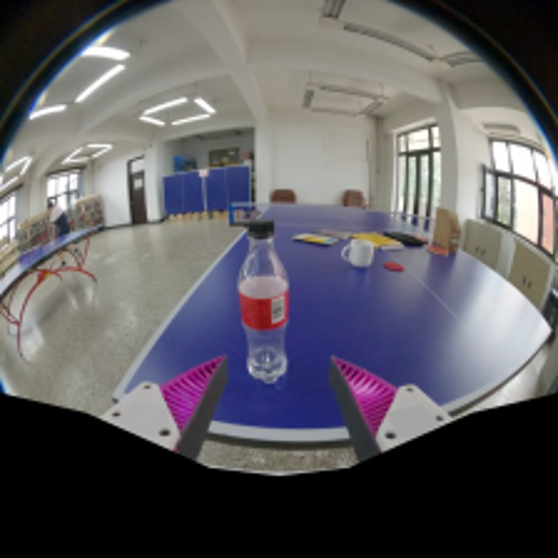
A point one quarter of the way from the white cup toward the bottle seen at column 262, row 277 lies on which side of the white cup, right or left?
A) left B) right
A)
If the white cup and the bottle seen at column 262, row 277 swapped places, which one would move leftward in the picture, the white cup or the bottle seen at column 262, row 277?
A) the bottle B) the white cup
B)
Relative to the white cup, does the bottle seen at column 262, row 277 belong to the background or the foreground of the shot?
A) the background B) the foreground
B)
Which of the white cup or the bottle seen at column 262, row 277 could a straight wire from the camera reach only using the longer length?
A) the white cup B) the bottle
A)
